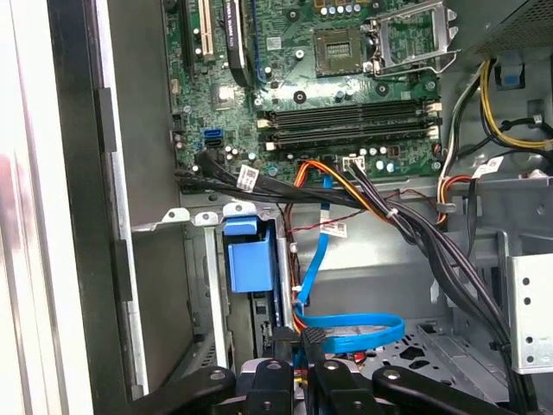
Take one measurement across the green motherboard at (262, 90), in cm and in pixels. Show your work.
Physical span ≈ 24.5 cm
Endpoints: (169, 90), (437, 90)
Apparent span = 437 − 169 = 268 px
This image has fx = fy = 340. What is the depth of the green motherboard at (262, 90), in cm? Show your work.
Depth = focal length × physical span / apparent span = 340 × 24.5 / 268 = 31.1 cm
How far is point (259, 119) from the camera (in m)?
0.302
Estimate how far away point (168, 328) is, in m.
0.267
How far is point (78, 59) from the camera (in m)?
0.164
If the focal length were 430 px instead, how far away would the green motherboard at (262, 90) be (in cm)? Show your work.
Depth = focal length × physical span / apparent span = 430 × 24.5 / 268 = 39.3 cm
